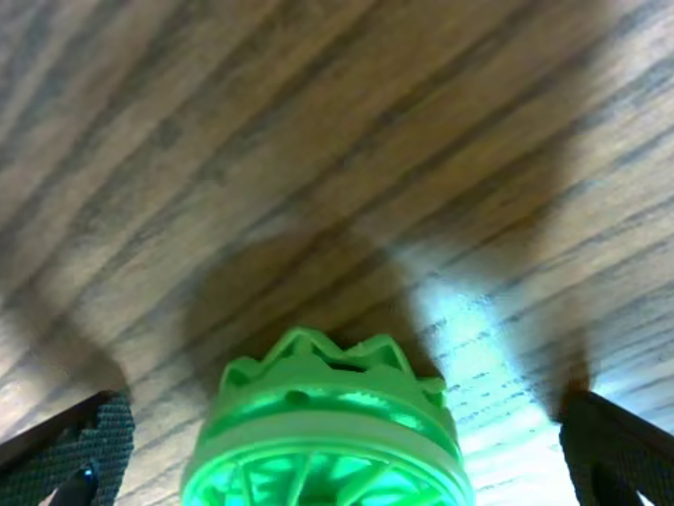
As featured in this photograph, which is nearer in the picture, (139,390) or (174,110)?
(174,110)

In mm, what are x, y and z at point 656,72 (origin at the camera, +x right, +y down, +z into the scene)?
(44, -25, 62)

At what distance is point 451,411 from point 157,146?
3.08 inches

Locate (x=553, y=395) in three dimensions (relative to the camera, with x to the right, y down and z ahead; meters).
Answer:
(0.046, 0.030, 0.095)

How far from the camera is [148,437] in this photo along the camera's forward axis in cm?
10.7

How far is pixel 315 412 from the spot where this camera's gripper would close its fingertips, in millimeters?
25

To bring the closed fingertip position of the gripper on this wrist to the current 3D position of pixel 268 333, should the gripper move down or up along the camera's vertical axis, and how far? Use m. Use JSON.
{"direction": "up", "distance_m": 0.019}

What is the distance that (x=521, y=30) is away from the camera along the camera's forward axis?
6.0cm

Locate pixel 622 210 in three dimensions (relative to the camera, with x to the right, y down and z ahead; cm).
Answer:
(4.6, -0.7, 7.3)

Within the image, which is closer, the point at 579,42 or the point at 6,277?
the point at 579,42

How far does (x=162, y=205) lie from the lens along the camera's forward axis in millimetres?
76

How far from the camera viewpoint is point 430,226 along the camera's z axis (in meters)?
0.076

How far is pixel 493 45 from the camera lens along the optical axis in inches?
2.41

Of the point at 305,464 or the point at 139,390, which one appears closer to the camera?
the point at 305,464

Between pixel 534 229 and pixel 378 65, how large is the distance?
37 mm

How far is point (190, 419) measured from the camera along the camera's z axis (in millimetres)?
103

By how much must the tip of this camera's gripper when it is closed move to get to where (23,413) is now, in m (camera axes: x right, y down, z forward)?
(-0.072, 0.002, 0.009)

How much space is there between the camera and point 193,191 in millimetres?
74

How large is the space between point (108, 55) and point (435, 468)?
0.079 m

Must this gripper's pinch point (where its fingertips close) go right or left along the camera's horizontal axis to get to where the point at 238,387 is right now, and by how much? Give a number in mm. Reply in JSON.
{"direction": "left", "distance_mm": 19}

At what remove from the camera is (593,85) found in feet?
0.208

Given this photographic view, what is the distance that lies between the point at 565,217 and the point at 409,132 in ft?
0.098

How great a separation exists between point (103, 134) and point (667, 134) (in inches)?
3.34

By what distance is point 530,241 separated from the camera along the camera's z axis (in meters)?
0.077

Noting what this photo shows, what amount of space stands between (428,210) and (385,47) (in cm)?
2.6
